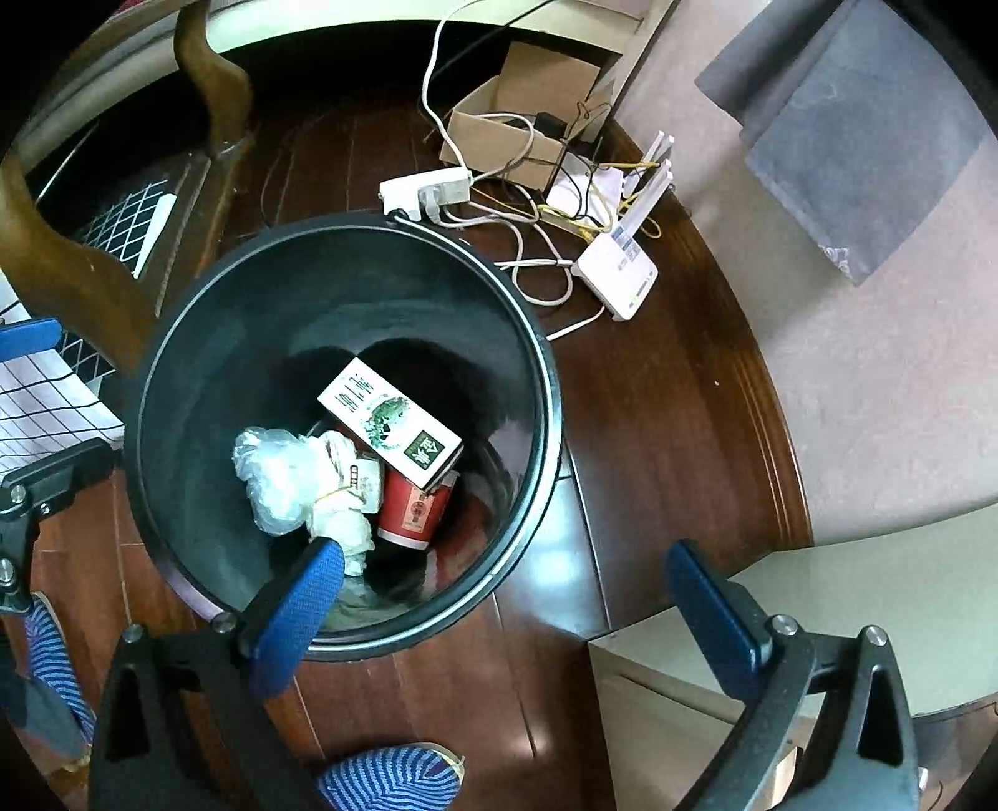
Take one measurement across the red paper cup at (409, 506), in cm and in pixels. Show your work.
Real size ≈ 5.9 cm
Opposite edges: (383, 502), (445, 512)
Apparent size = sqrt((445 - 383)^2 + (512 - 502)^2) = 63 px
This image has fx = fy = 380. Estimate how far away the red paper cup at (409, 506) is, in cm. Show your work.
Depth = focal length * real size / apparent size = 380 * 5.9 / 63 = 35.6 cm
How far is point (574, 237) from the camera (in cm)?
54.9
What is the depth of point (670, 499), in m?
0.465
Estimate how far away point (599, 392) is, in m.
0.486
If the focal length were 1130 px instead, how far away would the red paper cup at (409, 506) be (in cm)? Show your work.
Depth = focal length * real size / apparent size = 1130 * 5.9 / 63 = 105.8 cm
